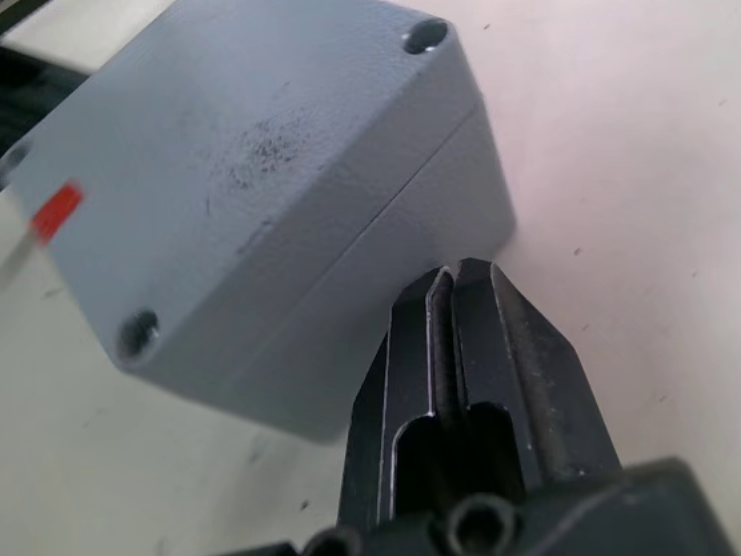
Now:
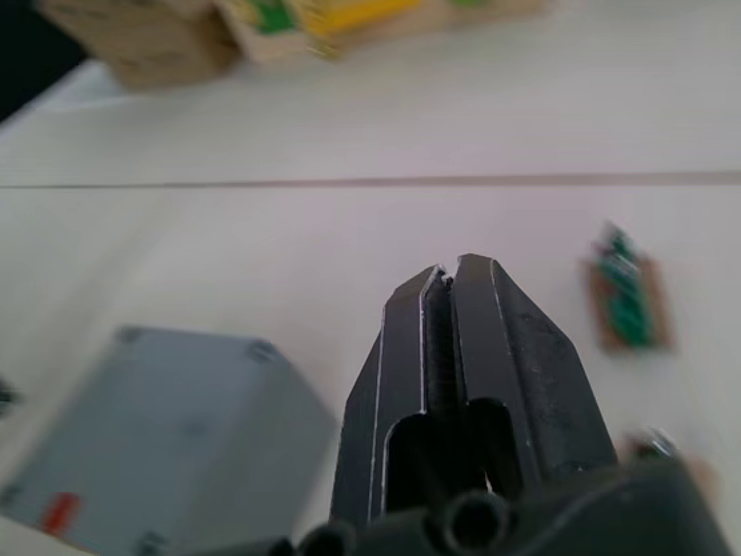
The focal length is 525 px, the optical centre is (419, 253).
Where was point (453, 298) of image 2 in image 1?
on the gripper
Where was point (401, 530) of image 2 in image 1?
on the gripper
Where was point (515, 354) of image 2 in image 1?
on the gripper
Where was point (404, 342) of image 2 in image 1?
on the gripper
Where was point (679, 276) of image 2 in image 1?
out of view
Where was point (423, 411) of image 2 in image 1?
on the gripper
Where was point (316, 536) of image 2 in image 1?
on the gripper
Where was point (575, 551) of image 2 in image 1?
on the gripper
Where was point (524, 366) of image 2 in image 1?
on the gripper
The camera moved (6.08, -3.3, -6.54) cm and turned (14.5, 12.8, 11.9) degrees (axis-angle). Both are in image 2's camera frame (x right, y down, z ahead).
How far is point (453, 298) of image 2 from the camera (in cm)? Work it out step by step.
Same point in image 1: it moves with the camera, so can't triangulate
Depth ~ 7.9 cm
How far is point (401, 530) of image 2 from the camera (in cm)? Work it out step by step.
Same point in image 1: it moves with the camera, so can't triangulate
Depth ~ 5.1 cm
